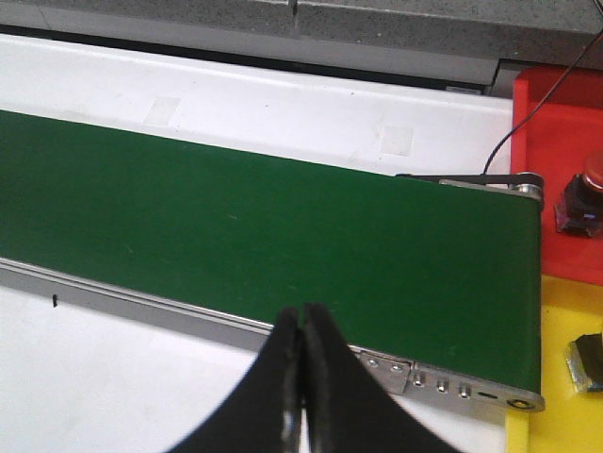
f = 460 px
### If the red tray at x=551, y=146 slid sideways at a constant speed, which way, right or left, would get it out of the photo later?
left

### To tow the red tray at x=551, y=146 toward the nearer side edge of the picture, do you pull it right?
yes

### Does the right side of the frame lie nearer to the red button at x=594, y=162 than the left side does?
yes

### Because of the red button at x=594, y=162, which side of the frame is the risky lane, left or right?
right

